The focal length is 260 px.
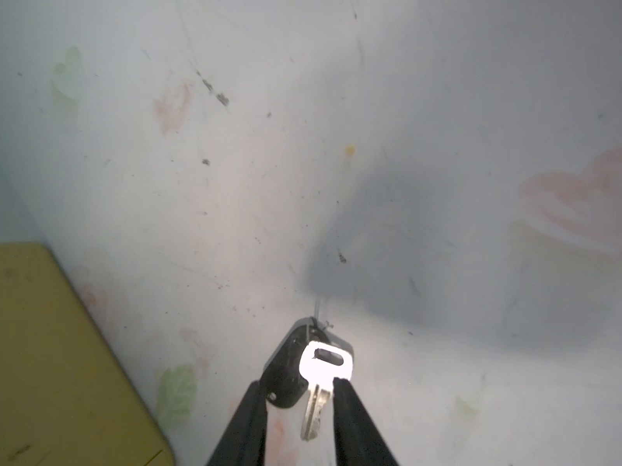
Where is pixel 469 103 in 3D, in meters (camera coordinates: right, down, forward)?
(0.062, -0.048, 0.110)

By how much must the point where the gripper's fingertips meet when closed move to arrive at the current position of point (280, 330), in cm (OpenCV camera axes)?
(-1.0, -0.5, 4.4)

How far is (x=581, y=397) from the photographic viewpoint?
10.2cm

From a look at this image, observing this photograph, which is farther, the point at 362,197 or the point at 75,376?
the point at 75,376

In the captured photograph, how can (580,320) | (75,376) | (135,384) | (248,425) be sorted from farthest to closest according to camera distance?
1. (135,384)
2. (75,376)
3. (580,320)
4. (248,425)

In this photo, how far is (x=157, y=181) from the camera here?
6.29 inches

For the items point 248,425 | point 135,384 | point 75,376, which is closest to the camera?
point 248,425

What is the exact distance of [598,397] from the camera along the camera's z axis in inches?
3.96

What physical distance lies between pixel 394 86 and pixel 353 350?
11.3cm

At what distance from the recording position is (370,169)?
12.2cm

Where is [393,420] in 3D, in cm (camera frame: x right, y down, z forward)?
(3.8, 8.1, 12.2)

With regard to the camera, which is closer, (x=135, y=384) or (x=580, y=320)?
(x=580, y=320)

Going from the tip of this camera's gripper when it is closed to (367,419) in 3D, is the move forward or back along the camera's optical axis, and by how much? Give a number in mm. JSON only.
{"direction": "back", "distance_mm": 20}

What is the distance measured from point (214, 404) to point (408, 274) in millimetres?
134

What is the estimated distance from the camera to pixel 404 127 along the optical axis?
11.7 cm

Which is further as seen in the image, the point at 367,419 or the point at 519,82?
the point at 519,82

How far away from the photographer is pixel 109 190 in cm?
17.4

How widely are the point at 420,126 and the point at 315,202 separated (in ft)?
0.176

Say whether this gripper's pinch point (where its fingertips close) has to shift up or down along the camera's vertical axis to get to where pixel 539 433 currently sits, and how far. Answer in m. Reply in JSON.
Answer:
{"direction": "down", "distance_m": 0.020}

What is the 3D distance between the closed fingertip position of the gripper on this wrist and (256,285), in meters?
0.060

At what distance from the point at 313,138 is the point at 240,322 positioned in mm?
101

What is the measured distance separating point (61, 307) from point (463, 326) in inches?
9.78

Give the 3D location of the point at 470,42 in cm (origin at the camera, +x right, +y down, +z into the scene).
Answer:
(6.2, -6.9, 10.9)

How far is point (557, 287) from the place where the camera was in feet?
0.339

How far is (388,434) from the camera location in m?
0.123

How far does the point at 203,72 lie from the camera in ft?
0.482

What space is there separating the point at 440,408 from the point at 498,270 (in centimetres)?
6.0
